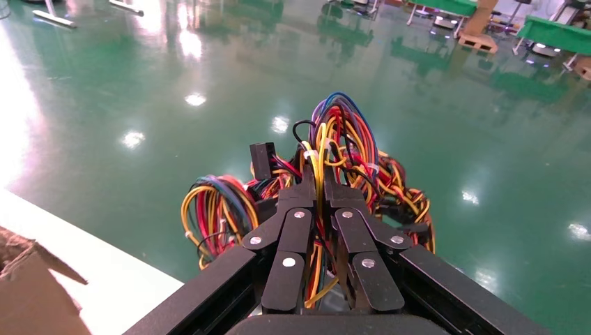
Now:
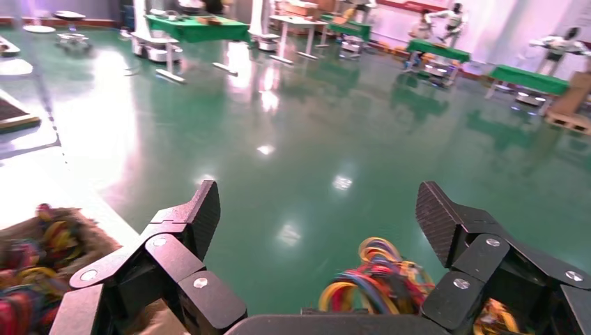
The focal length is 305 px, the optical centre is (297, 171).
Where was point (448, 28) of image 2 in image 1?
out of view
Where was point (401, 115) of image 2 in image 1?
[329, 48]
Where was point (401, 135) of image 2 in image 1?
[329, 69]
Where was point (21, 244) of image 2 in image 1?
out of view
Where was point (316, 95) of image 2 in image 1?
[239, 33]
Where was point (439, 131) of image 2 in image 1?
[366, 61]
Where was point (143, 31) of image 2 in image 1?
out of view
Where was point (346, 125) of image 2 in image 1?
[273, 63]
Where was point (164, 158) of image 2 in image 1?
[70, 118]
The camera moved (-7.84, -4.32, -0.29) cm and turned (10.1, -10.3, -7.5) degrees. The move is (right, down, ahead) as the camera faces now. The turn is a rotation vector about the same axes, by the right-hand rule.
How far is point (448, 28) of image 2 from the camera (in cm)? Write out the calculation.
Match in image 1: out of view, so can't triangulate
Estimated depth: about 636.4 cm
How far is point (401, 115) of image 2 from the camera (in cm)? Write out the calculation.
Match in image 1: (329, 48)
Lens distortion: small
Without the rotation = (329, 48) rotated by (-10.1, 10.3, 7.5) degrees = (395, 112)
Disparity in x = 395 - 401 = -6 px, too small to triangulate
Estimated depth: about 385.3 cm
